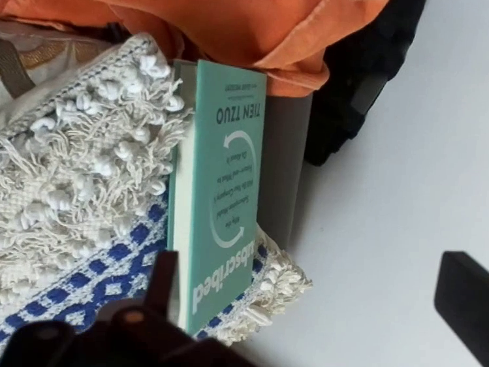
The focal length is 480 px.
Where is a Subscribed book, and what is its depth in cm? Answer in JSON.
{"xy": [229, 185], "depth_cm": 45.8}
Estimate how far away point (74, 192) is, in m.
0.345
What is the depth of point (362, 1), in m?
0.510
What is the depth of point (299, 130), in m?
0.625
